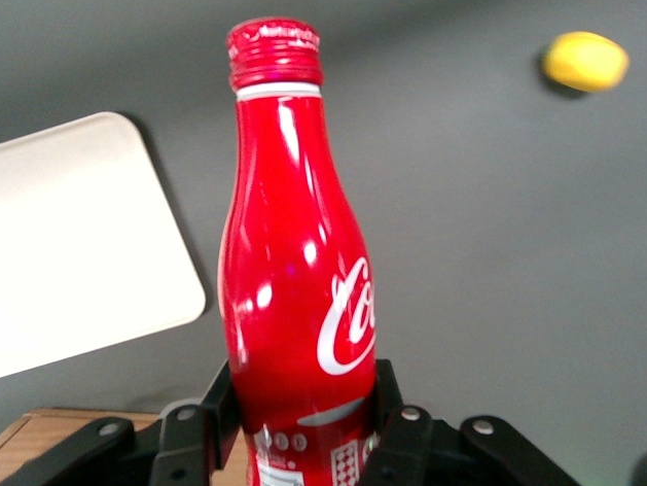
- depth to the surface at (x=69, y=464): 8.8 cm.
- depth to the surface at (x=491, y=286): 51.9 cm.
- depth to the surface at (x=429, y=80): 45.3 cm.
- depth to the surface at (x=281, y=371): 11.0 cm.
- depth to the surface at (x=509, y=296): 52.4 cm.
